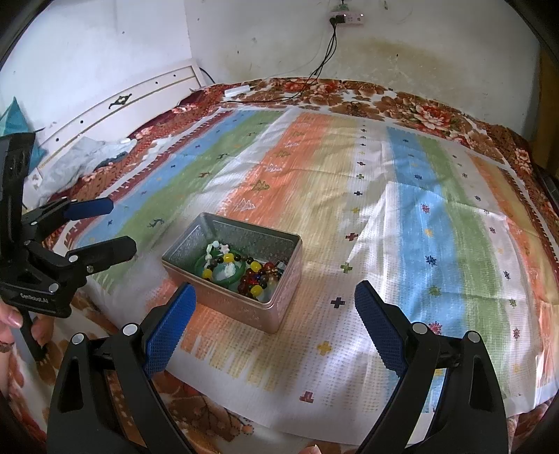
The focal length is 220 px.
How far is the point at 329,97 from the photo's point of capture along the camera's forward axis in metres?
0.821

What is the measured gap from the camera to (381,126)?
63.0 centimetres

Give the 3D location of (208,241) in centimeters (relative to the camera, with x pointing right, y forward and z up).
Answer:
(-10.0, 29.6, -1.8)

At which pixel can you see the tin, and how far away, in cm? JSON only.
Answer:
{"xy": [241, 265], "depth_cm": 27.4}

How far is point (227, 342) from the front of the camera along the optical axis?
209 millimetres

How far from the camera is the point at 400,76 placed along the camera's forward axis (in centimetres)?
71.6

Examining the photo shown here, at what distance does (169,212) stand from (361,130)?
59.3cm

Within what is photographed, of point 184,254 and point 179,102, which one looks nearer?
point 184,254

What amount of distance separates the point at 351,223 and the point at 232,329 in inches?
9.24

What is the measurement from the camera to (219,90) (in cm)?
99.8

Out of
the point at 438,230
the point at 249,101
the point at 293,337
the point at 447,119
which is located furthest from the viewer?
the point at 249,101

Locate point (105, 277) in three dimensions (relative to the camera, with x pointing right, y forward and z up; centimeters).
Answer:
(-29.4, 27.0, -8.3)

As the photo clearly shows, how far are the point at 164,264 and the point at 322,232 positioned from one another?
0.226m

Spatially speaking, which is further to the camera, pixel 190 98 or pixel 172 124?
pixel 190 98

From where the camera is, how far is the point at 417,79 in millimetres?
680

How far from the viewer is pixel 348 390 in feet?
0.519

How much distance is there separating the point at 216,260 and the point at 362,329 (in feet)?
0.658

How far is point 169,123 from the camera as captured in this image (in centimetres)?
78.5
